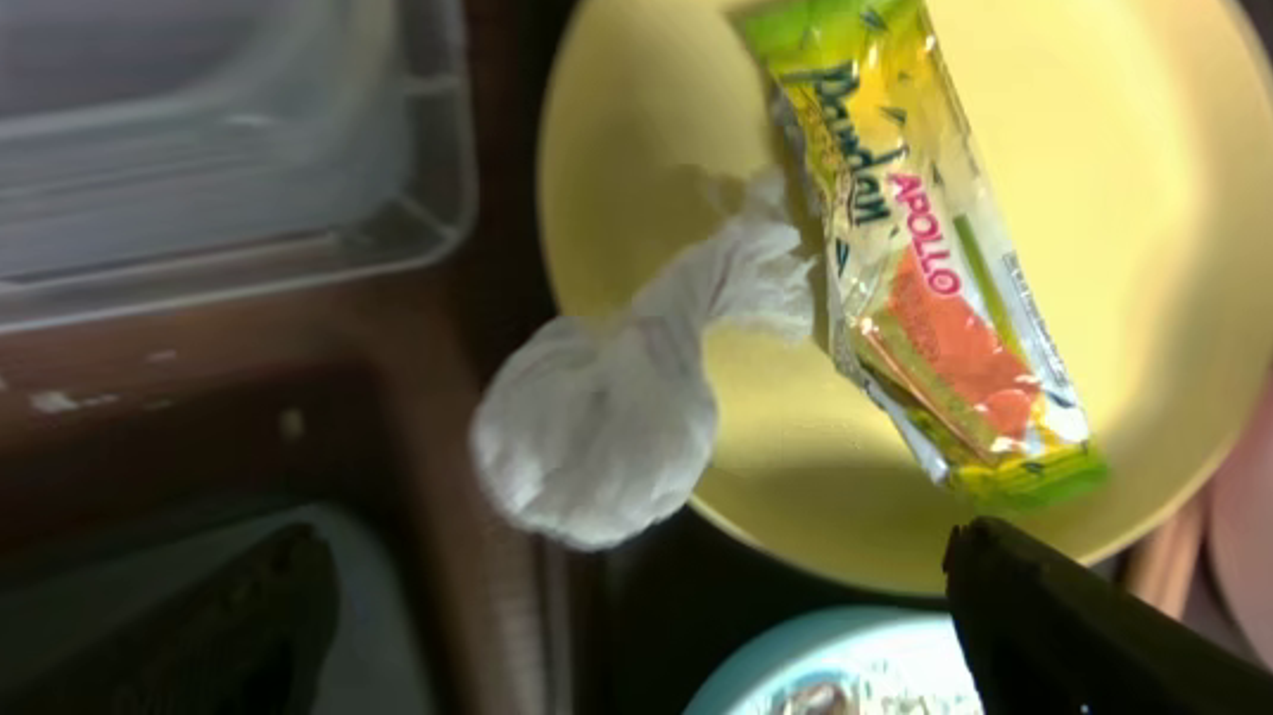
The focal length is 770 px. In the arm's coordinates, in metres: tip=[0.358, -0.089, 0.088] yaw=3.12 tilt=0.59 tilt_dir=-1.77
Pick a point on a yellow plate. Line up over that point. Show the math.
Yellow plate: pixel (1110, 65)
Where the gripper would land: (601, 505)
Error right in the picture ~ 0.135 m
Error up in the picture ~ 0.107 m
Picture right, in the arm's axes = (cos(yaw), sin(yaw)) = (cos(3.12), sin(3.12)) = (-1.000, 0.022)
Picture up, in the arm's axes = (-sin(yaw), cos(yaw)) = (-0.022, -1.000)
Move = error right * picture right + error up * picture up = 0.135 * (-1.000, 0.022) + 0.107 * (-0.022, -1.000) = (-0.137, -0.104) m
Target = tip + move = (0.358, -0.089) + (-0.137, -0.104) = (0.221, -0.193) m
Distance to move = sqrt((-0.137)**2 + (-0.104)**2) = 0.172 m
Already lined up (within 0.02 m)? 0.172 >= 0.02, so no
